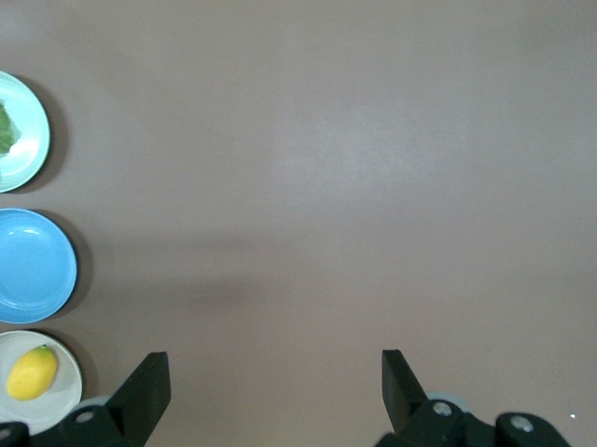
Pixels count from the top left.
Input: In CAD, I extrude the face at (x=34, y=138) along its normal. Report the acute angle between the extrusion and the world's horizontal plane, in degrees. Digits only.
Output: 81
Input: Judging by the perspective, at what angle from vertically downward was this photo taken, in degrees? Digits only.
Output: 6
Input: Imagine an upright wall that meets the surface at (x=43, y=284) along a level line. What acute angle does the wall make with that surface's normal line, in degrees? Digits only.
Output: 2
